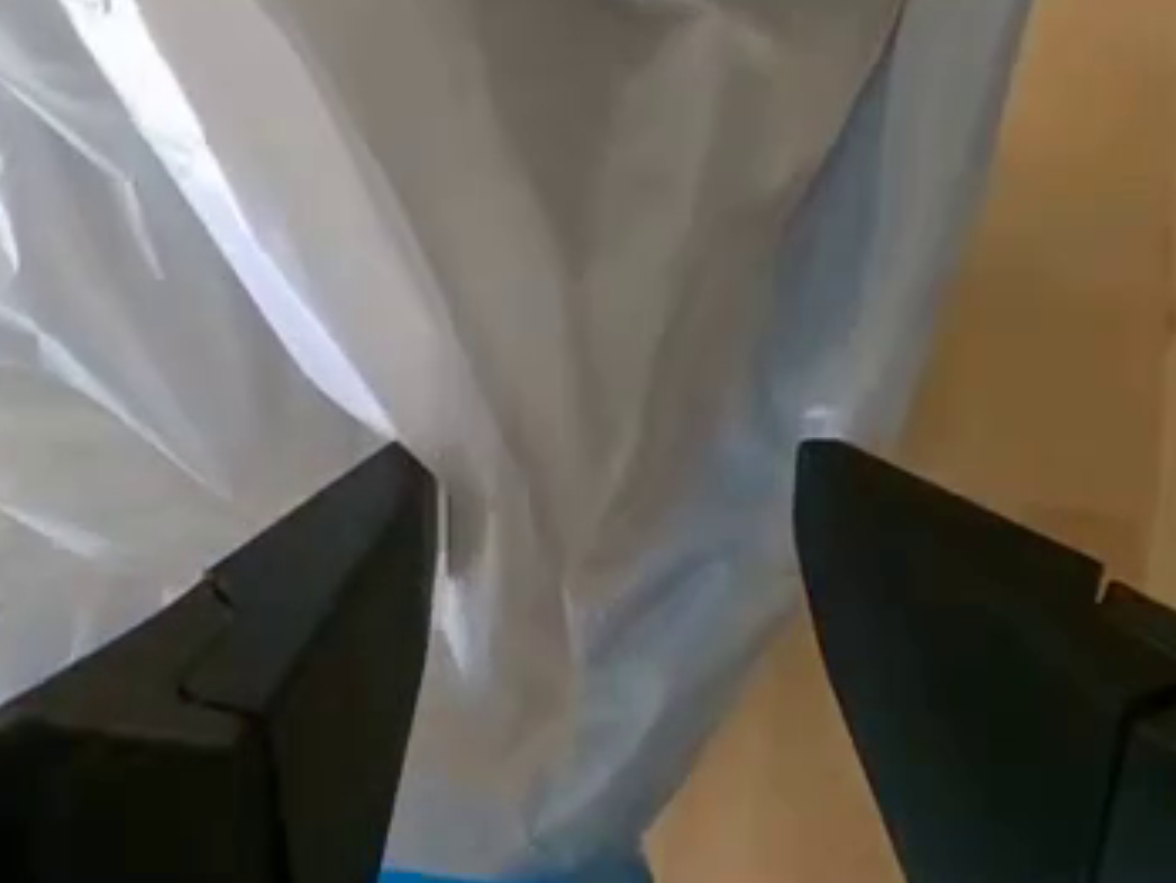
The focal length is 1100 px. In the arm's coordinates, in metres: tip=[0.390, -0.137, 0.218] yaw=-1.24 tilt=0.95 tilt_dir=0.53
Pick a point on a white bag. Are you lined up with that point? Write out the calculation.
White bag: pixel (213, 106)
Going straight down, the gripper lands at: (777, 817)
Error right in the picture ~ -0.033 m
Error up in the picture ~ 0.034 m
Picture right, in the arm's axes = (cos(yaw), sin(yaw)) = (cos(-1.24), sin(-1.24)) = (0.325, -0.946)
Picture up, in the arm's axes = (-sin(yaw), cos(yaw)) = (0.946, 0.325)
Move = error right * picture right + error up * picture up = -0.033 * (0.325, -0.946) + 0.034 * (0.946, 0.325) = (0.021, 0.042) m
Goal = tip + move = (0.390, -0.137) + (0.021, 0.042) = (0.411, -0.095) m
Distance to move = sqrt(0.021**2 + 0.042**2) = 0.047 m
Lined up (within 0.02 m)? 0.047 >= 0.02, so no
